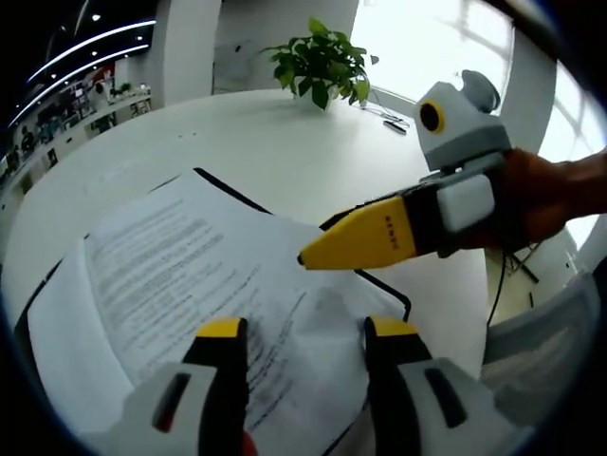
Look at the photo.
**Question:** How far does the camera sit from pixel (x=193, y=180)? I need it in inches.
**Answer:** 8.9 inches.

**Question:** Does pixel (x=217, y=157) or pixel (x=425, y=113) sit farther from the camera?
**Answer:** Pixel (x=217, y=157).

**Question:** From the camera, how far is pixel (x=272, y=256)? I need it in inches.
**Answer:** 6.3 inches.

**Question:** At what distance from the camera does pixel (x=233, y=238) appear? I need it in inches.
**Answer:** 6.6 inches.

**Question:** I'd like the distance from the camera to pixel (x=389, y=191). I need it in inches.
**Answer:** 11.5 inches.

